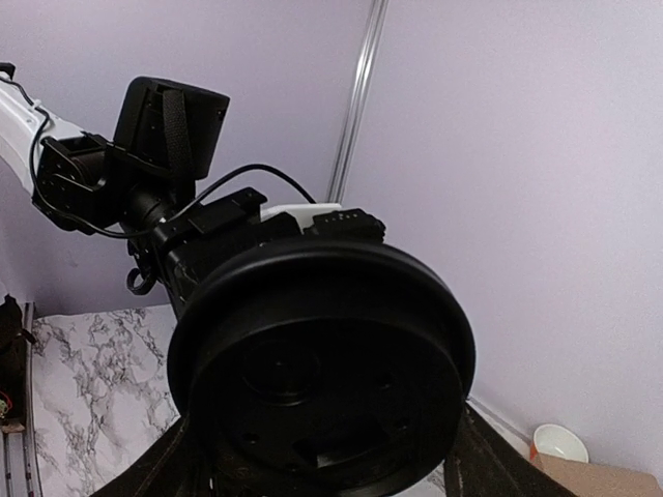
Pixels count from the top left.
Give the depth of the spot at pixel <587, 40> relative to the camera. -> 435 mm
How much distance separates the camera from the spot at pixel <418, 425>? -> 83 mm
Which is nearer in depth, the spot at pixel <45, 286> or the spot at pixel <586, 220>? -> The spot at pixel <586, 220>
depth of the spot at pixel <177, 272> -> 152 mm
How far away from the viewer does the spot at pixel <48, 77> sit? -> 447 mm
